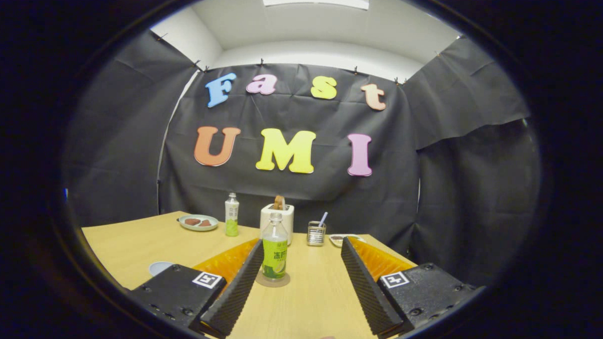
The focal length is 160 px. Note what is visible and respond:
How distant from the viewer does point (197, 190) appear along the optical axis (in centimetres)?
86.4

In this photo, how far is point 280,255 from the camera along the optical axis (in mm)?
316

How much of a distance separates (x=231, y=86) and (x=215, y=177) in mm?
795

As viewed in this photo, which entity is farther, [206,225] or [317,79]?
[317,79]

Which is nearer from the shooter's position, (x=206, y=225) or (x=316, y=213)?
(x=206, y=225)

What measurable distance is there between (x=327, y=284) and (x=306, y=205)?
1.929 feet

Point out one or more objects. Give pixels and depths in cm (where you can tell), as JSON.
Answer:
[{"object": "straw", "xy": [323, 219], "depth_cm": 70.2}, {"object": "clear bottle", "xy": [274, 252]}, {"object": "white box", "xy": [280, 217]}, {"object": "pale blue cup", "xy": [159, 266]}, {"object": "little dish", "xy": [337, 240], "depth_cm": 64.7}, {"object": "wooden table", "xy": [140, 242]}]

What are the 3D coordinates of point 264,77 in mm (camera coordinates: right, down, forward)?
(-283, -811, 1004)

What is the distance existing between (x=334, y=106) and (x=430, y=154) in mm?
717

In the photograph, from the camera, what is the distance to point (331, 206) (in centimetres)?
87.8

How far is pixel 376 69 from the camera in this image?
103.8cm

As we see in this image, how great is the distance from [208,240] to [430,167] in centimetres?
123.8

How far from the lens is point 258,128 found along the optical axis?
37.19 inches

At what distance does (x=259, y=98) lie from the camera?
97.5cm

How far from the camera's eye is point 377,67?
3.420ft

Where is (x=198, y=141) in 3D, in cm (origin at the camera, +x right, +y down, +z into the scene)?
(-70.4, -22.8, 91.7)

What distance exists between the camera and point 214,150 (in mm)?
914

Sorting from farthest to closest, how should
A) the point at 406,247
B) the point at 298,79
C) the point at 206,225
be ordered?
the point at 298,79 > the point at 406,247 > the point at 206,225
